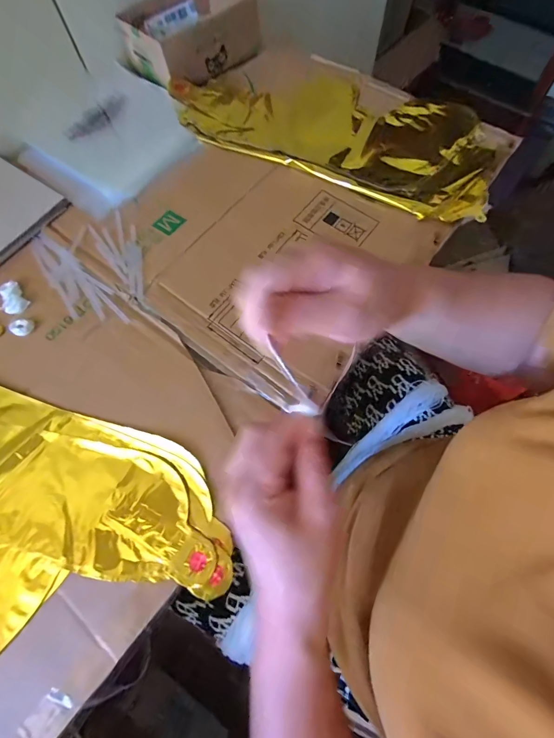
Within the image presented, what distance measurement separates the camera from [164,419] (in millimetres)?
345

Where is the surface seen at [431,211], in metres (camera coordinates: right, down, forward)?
(0.196, -0.199, 0.433)

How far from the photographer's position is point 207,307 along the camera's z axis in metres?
0.396

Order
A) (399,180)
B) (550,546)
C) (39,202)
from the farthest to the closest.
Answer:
(39,202) > (399,180) > (550,546)

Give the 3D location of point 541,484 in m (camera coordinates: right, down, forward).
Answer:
(0.138, 0.060, 0.178)

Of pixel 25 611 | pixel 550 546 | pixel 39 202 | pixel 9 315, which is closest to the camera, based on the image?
pixel 550 546

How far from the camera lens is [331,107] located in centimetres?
54.2

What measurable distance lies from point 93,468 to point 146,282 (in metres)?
0.216

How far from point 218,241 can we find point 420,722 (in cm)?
44.3

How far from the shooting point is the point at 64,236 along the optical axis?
1.480 feet

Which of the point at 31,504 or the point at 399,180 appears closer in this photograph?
the point at 31,504

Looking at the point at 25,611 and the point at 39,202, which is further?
the point at 39,202

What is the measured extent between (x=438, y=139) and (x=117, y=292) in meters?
0.492

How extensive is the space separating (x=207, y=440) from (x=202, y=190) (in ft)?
1.126

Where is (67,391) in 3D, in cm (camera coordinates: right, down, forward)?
(-22.1, 2.4, 36.0)

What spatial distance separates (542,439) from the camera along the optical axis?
0.625 feet

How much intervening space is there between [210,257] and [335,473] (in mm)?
367

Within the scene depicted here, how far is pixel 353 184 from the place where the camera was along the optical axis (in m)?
0.452

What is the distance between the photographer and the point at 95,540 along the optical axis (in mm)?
307

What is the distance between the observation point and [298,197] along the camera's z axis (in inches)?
17.74

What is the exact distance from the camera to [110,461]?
0.330 m

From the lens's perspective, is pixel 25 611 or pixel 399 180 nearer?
pixel 25 611

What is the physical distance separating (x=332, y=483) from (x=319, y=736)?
1.075 feet
